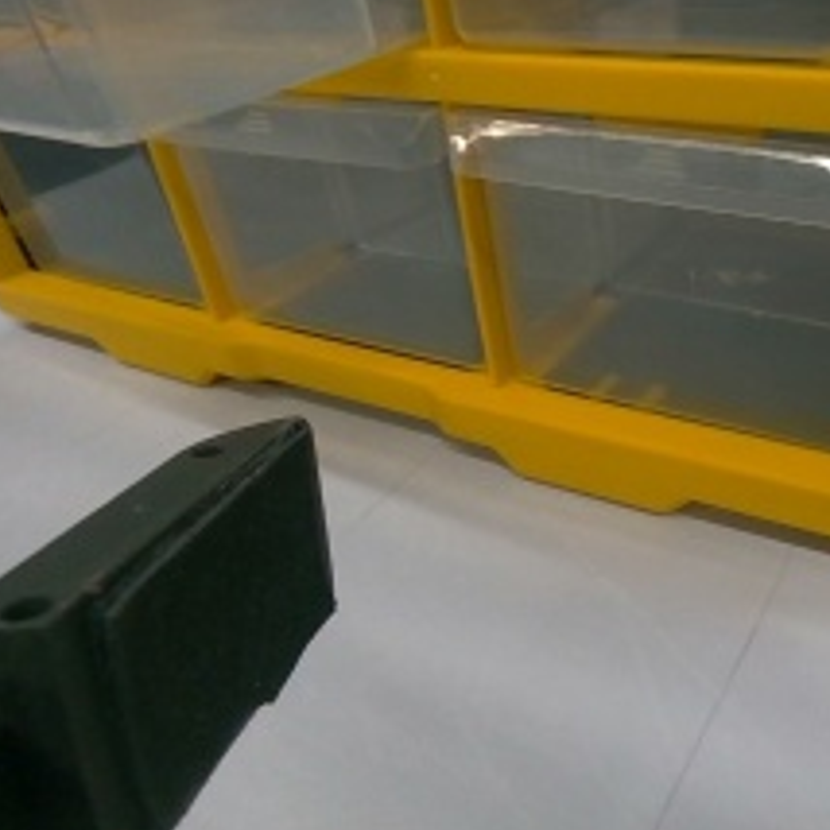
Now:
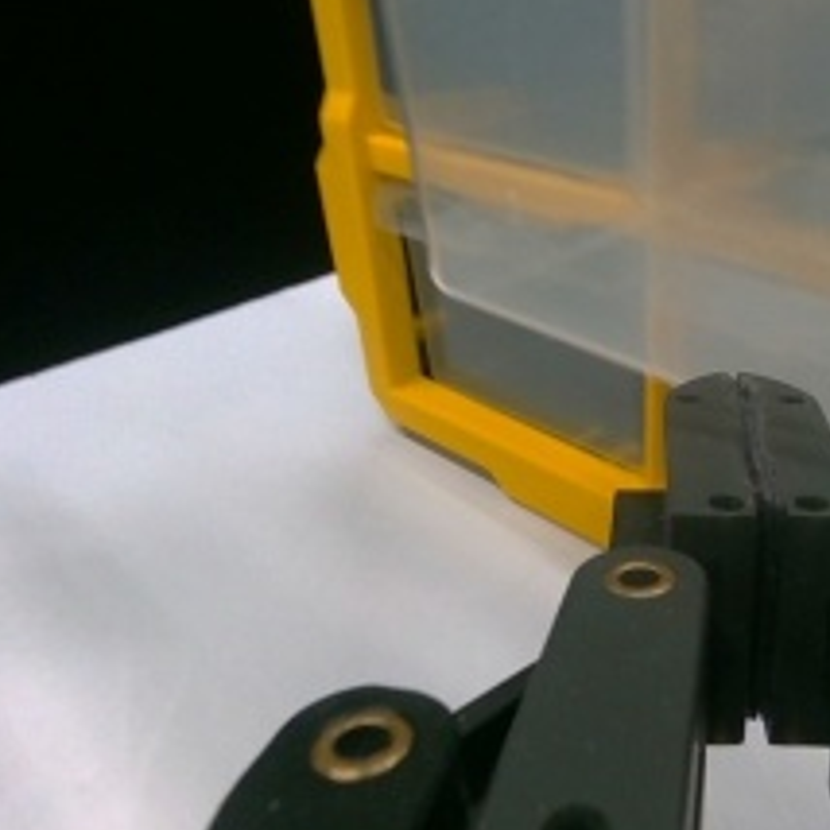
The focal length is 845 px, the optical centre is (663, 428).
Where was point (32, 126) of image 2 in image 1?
out of view
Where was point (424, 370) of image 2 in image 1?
[30, 264]
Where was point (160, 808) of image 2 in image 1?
out of view
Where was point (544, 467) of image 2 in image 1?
[128, 321]
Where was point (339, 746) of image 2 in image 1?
on the gripper
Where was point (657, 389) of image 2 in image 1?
[186, 221]
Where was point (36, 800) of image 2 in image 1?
out of view
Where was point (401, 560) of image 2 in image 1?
out of view
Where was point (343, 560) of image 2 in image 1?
out of view
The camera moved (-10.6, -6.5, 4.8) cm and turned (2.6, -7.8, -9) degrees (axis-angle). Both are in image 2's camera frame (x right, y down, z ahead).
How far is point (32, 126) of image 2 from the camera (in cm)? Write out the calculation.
Match in image 1: out of view, so can't triangulate
Depth by eye ≈ 66.4 cm
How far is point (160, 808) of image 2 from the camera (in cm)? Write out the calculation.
Match in image 1: out of view, so can't triangulate
Depth by eye ≈ 20.2 cm
